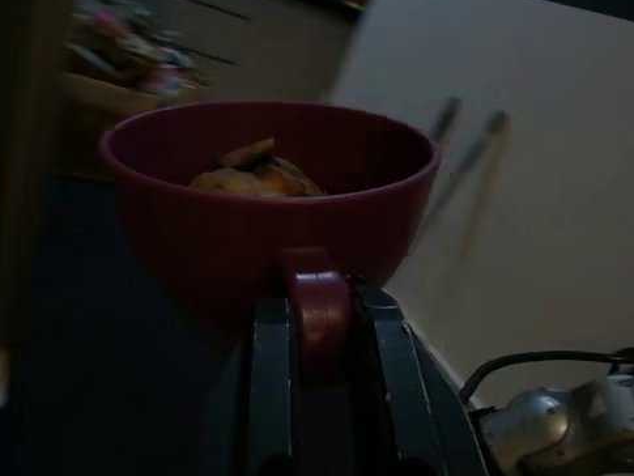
The spot at <124, 202> is how far from the camera? In inches, please. -> From the viewpoint of this photo, the spot at <124, 202> is 5 inches away.
The spot at <560, 466> is how far from the camera? In inches, please. -> From the viewpoint of this photo, the spot at <560, 466> is 15 inches away.
The spot at <310, 190> is how far from the camera? In inches, please. -> From the viewpoint of this photo, the spot at <310, 190> is 7 inches away.
